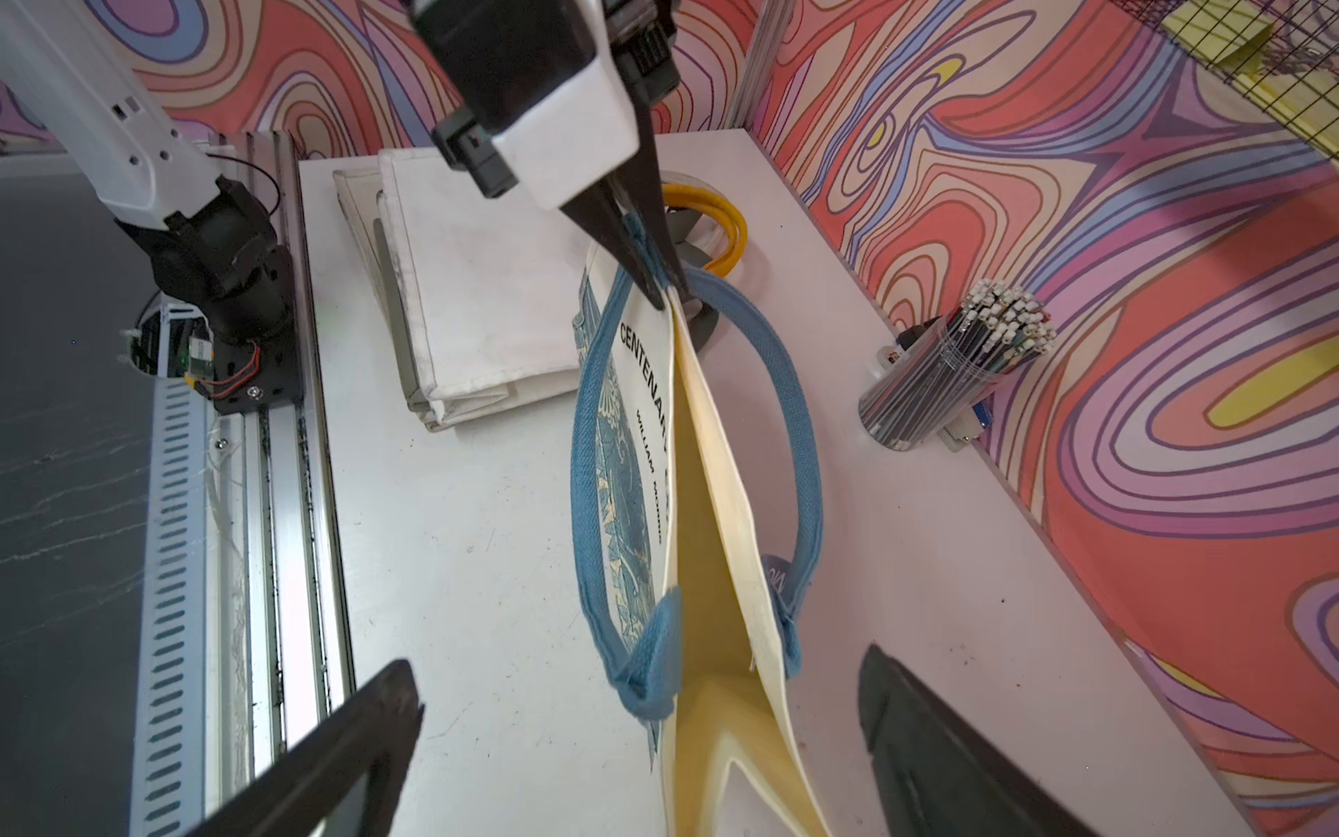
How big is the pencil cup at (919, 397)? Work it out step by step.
Real span ~ 13.7 cm
Opposite edges: (877, 440), (963, 354)
Span in the image = sqrt((963 - 877)**2 + (440 - 354)**2) = 122 px
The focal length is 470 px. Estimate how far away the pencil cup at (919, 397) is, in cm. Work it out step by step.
Distance from the camera = focal length * real span / span in the image = 470 * 13.7 / 122 = 52.8 cm
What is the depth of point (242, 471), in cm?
41.9
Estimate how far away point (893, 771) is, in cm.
9.0
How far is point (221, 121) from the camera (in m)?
0.59
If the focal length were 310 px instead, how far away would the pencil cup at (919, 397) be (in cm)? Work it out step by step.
Distance from the camera = focal length * real span / span in the image = 310 * 13.7 / 122 = 34.8 cm
